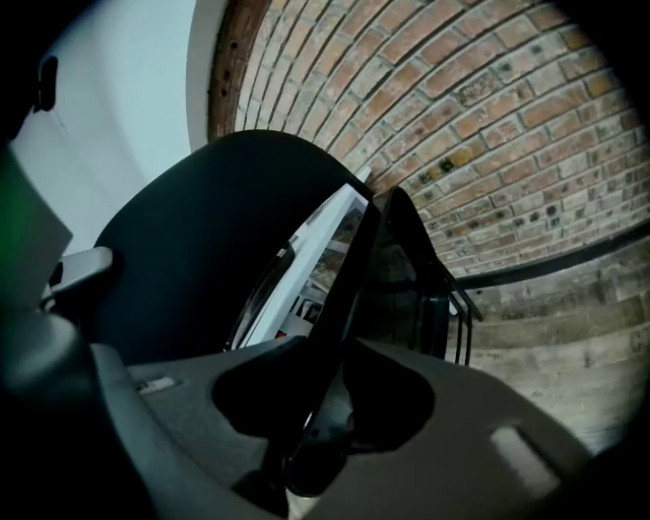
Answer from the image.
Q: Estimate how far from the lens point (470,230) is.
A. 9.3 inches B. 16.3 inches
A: B
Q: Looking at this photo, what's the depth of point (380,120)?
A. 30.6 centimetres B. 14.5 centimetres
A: A
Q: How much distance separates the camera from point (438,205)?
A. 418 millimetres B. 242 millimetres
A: A
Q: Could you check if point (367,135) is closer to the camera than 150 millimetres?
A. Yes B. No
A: B
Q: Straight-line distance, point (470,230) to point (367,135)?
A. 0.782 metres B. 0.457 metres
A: B
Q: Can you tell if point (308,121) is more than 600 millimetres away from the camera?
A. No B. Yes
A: A
